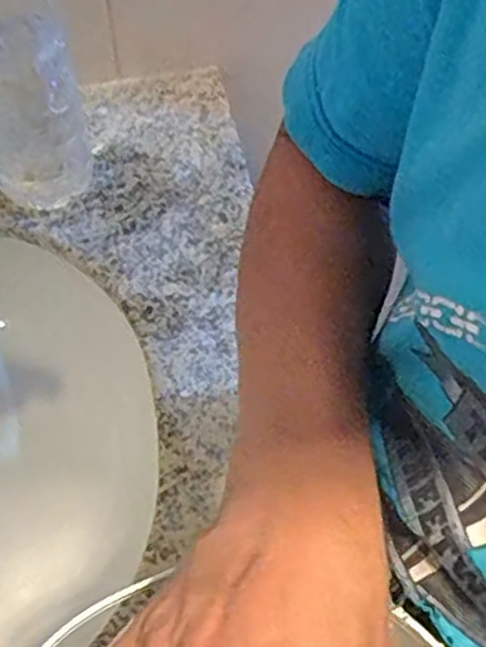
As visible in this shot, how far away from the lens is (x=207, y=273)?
663 mm

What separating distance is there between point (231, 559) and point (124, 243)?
0.465 m

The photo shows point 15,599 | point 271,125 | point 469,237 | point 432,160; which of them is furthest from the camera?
point 271,125

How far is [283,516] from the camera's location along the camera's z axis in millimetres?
261

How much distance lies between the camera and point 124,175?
0.723m

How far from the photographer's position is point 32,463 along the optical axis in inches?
27.10

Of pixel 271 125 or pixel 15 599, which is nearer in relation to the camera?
pixel 15 599

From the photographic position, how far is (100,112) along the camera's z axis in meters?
0.766

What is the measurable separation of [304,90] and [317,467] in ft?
0.681

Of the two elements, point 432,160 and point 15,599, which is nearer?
point 432,160

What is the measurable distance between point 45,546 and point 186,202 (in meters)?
0.346

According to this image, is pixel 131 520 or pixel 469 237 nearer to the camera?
pixel 469 237

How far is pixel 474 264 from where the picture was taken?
0.870 feet

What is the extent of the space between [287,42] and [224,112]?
0.426ft

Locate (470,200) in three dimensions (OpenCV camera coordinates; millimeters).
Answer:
(78, -42, 269)

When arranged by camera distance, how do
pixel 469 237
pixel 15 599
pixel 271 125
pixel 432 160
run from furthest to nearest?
1. pixel 271 125
2. pixel 15 599
3. pixel 432 160
4. pixel 469 237

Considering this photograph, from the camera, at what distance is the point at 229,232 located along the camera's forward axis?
693 mm

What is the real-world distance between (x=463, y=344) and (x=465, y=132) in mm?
74

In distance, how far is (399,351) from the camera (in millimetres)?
324

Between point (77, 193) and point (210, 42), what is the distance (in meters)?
0.241

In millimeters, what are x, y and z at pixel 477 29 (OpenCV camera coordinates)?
(78, -98, 265)

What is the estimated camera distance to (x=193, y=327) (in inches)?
24.86

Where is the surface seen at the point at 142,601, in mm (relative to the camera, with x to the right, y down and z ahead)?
(-71, 197, 504)
